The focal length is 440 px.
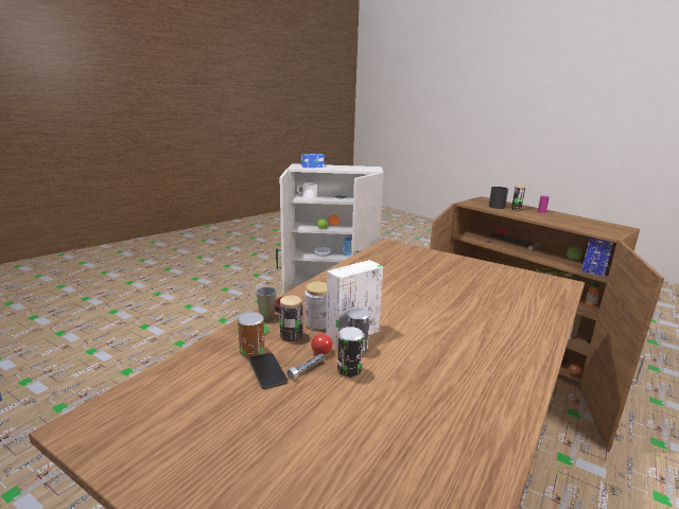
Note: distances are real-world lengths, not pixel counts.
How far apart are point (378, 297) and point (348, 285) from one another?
0.454 ft

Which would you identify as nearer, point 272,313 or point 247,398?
point 247,398

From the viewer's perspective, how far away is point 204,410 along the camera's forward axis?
104.2 centimetres

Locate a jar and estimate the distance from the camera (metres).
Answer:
(316,305), 1.369 metres

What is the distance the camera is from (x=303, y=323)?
1441 millimetres

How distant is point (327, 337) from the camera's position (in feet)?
4.14

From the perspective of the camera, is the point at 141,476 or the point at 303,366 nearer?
the point at 141,476

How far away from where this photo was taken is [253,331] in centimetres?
122.4

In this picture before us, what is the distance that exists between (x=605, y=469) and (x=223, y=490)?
1.62 metres

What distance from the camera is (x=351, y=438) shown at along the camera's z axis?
3.188 feet

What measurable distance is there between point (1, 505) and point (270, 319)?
3.797 ft

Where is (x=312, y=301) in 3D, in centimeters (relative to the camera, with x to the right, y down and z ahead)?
(-8.5, 14.8, 136.7)

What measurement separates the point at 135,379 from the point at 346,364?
55.6cm

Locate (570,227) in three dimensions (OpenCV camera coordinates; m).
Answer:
(1.117, -0.131, 2.114)

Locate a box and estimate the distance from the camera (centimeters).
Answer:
(353, 295), 128.9 centimeters

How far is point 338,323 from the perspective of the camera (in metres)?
1.29

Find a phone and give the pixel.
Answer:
(267, 370)

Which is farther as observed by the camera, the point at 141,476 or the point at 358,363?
the point at 358,363

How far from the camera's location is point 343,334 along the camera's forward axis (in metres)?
1.15

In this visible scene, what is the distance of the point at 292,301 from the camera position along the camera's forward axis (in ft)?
4.30

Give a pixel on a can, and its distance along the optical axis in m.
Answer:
(251,334), 1.226 m
